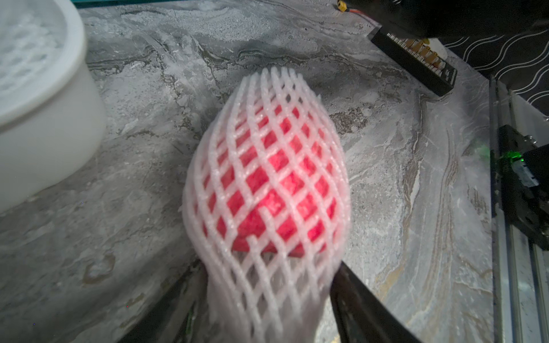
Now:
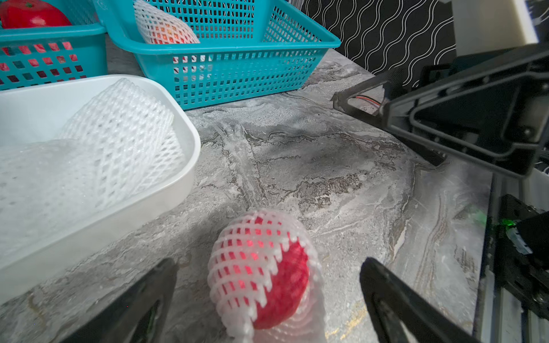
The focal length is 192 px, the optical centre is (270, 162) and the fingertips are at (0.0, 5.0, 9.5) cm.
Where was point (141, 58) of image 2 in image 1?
out of view
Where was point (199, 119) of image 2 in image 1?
[115, 23]
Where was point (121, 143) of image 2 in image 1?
out of view
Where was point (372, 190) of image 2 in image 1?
[379, 128]
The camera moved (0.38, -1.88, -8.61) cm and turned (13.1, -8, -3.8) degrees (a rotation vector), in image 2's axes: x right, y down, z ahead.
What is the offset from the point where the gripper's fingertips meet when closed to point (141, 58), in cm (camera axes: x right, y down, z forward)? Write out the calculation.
Same point in image 1: out of view, so can't triangulate
Estimated depth ≈ 20.5 cm
Right of the camera ≈ -13.8 cm
Down from the camera ≈ -10.4 cm
Offset = (right, down, depth) − fingertips = (-13.8, -10.4, 20.5) − (0.0, 5.0, 9.5) = (-13.8, -15.4, 11.0) cm
Would closing now pinch that exact spot? no
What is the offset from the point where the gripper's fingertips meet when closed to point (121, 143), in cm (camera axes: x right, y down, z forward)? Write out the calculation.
Same point in image 1: out of view, so can't triangulate
Estimated depth ≈ 17.1 cm
Right of the camera ≈ -13.3 cm
Down from the camera ≈ -1.5 cm
Offset = (right, down, depth) − fingertips = (-13.3, -1.5, 17.1) − (0.0, 5.0, 9.5) = (-13.3, -6.5, 7.6) cm
Would closing now pinch that exact spot? no
